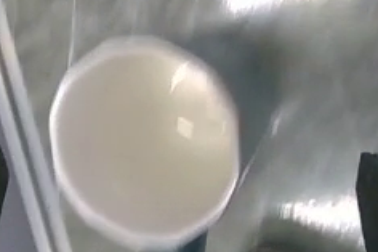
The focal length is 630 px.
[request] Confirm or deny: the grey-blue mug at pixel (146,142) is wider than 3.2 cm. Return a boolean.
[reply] True
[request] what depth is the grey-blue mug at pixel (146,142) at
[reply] Maybe 0.293 m.
